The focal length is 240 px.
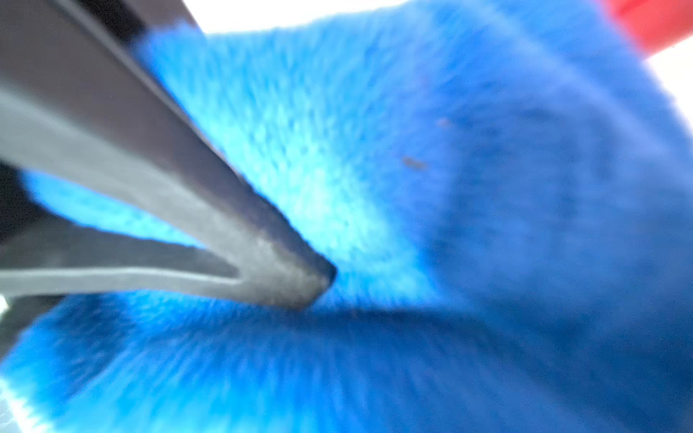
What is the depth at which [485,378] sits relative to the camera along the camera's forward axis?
0.181ft

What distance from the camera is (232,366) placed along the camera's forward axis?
5.3 centimetres

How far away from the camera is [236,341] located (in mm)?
61

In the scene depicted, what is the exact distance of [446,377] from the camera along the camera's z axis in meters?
0.055

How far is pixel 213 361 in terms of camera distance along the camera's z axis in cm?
5.5

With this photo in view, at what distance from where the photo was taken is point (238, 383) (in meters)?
0.050

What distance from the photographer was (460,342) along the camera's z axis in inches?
2.54
